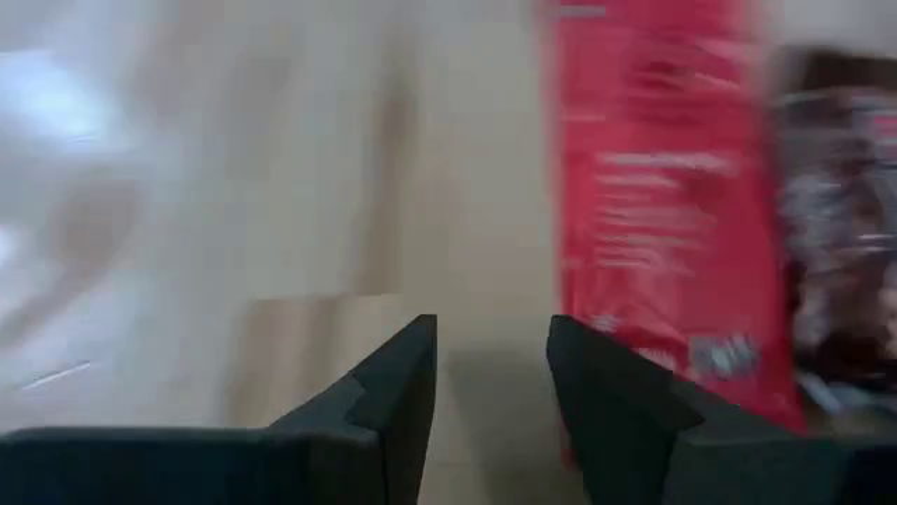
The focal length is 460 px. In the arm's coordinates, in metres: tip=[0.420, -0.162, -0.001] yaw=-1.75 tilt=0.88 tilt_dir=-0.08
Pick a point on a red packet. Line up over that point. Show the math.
Red packet: pixel (652, 211)
Spot straight below the gripper: (494, 339)
Offset right in the image ~ 0.042 m
Offset up in the image ~ 0.030 m
Image right, in the arm's axes = (cos(yaw), sin(yaw)) = (cos(-1.75), sin(-1.75)) = (-0.178, -0.984)
Image up, in the arm's axes = (-sin(yaw), cos(yaw)) = (0.984, -0.178)
Move = offset right * image right + offset up * image up = 0.042 * (-0.178, -0.984) + 0.030 * (0.984, -0.178) = (0.022, -0.047) m
New position = tip + move = (0.420, -0.162) + (0.022, -0.047) = (0.442, -0.209) m
Length of the move = sqrt(0.022**2 + (-0.047)**2) = 0.052 m
Lined up to begin with (within 0.02 m)? 0.052 >= 0.02, so no
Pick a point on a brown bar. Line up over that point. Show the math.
Brown bar: pixel (841, 240)
Spot straight below the gripper: (494, 339)
Offset right in the image ~ 0.083 m
Offset up in the image ~ 0.018 m
Image right, in the arm's axes = (cos(yaw), sin(yaw)) = (cos(-1.75), sin(-1.75)) = (-0.178, -0.984)
Image up, in the arm's axes = (-sin(yaw), cos(yaw)) = (0.984, -0.178)
Move = offset right * image right + offset up * image up = 0.083 * (-0.178, -0.984) + 0.018 * (0.984, -0.178) = (0.003, -0.085) m
New position = tip + move = (0.420, -0.162) + (0.003, -0.085) = (0.423, -0.247) m
Length of the move = sqrt(0.003**2 + (-0.085)**2) = 0.085 m
Lined up to begin with (within 0.02 m)? 0.085 >= 0.02, so no
